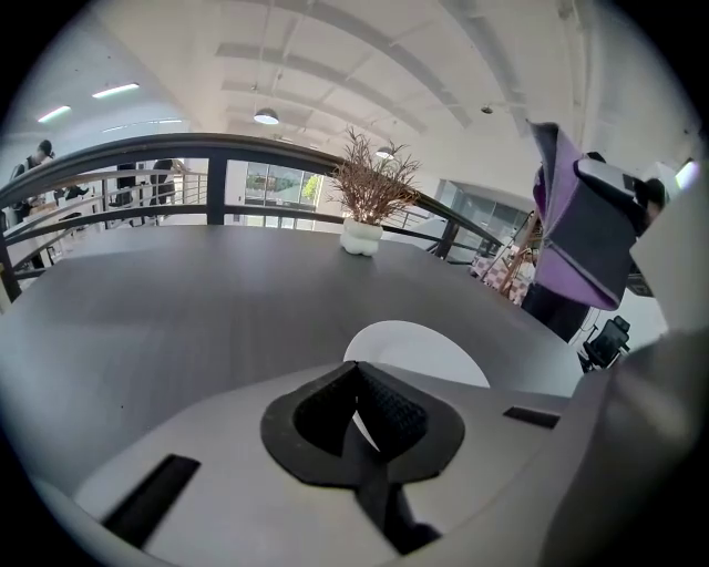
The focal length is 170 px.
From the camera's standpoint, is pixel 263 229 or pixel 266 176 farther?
pixel 266 176

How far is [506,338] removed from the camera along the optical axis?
239mm

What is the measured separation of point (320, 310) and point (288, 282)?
7.2cm

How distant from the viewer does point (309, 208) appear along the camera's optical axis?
7.691 meters

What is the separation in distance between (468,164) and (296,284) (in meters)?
5.233

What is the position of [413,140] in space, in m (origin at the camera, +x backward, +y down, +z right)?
(-4.289, -4.476, 1.888)

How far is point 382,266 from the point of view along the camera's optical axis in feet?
1.311

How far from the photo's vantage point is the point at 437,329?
219 millimetres

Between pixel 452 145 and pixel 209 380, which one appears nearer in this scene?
pixel 209 380

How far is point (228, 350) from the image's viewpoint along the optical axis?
114 mm

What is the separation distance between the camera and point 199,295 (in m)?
0.157

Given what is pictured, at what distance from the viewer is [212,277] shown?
0.631ft

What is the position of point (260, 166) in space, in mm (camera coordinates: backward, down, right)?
(-5680, -4721, -3901)

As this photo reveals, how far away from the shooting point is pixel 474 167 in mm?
3215

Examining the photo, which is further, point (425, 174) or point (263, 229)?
point (425, 174)

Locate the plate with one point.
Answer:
[420, 348]

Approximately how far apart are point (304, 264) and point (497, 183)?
486.2 cm

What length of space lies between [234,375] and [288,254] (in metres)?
0.260
